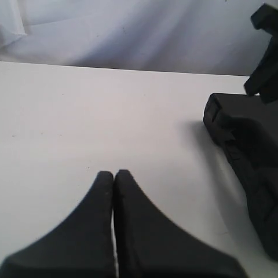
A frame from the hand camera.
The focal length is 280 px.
[request] Looking at the image, how far left or right of the fingertips is the case @ (270, 173) (inches)? Round it.
[reply] 7 right
[request] How far to go forward till I'm level with the case @ (270, 173) (inches)? Round it.
[reply] 7
